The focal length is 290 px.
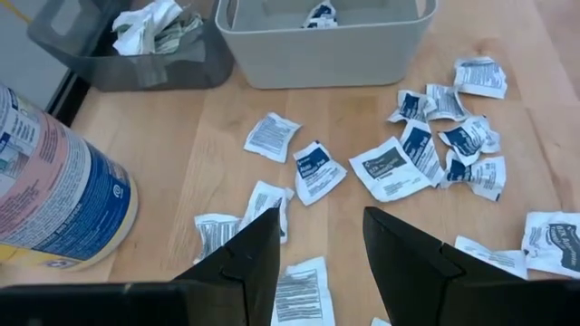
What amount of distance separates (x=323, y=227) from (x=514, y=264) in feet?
0.469

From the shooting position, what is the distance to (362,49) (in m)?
0.261

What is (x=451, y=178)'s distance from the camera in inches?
9.84

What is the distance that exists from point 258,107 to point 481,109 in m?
0.223

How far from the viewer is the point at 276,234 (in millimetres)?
91

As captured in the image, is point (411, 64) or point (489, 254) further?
point (411, 64)

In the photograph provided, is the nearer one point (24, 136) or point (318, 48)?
point (24, 136)

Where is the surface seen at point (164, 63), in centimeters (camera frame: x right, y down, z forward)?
(-13.6, -10.8, 30.9)

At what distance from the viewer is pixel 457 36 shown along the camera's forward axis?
1.079 feet

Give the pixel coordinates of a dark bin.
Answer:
(127, 54)

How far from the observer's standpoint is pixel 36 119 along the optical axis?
0.611ft

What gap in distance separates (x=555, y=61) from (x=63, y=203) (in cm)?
45.7

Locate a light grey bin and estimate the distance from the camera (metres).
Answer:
(326,45), 0.260 metres

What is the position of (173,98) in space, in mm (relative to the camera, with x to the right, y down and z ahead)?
(-138, -79, 339)

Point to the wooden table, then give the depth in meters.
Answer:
(199, 172), 0.289 meters

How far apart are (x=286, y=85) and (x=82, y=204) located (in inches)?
8.44

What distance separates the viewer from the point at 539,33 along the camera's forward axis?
316mm

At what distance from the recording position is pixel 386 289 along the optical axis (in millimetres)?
86

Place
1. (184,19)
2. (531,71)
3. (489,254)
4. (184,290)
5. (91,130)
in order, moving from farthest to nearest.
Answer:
(184,19) → (91,130) → (531,71) → (489,254) → (184,290)

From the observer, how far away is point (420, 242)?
0.246ft
